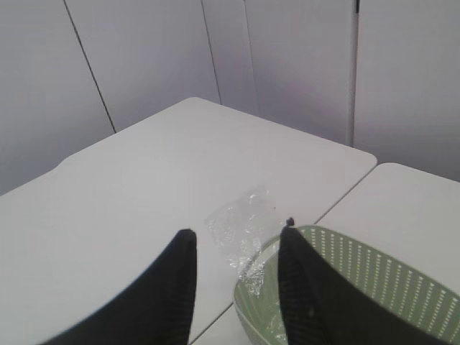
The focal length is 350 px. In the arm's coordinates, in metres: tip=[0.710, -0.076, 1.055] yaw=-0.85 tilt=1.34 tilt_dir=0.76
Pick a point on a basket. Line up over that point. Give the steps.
Basket: pixel (374, 276)
Where the gripper would land: below the image
Error right in the image: about 0.122 m
Error up in the image: about 0.179 m
Image right, in the arm's axes = (cos(yaw), sin(yaw)) = (cos(-0.85), sin(-0.85)) = (0.660, -0.751)
Image up, in the arm's axes = (-sin(yaw), cos(yaw)) = (0.751, 0.660)
Move = error right * image right + error up * image up = 0.122 * (0.660, -0.751) + 0.179 * (0.751, 0.660) = (0.215, 0.027) m
Target = tip + move = (0.710, -0.076) + (0.215, 0.027) = (0.925, -0.049) m
Distance to move = sqrt(0.215^2 + 0.027^2) = 0.217 m
Lined up before the move (within 0.02 m)? 0.217 >= 0.02, so no
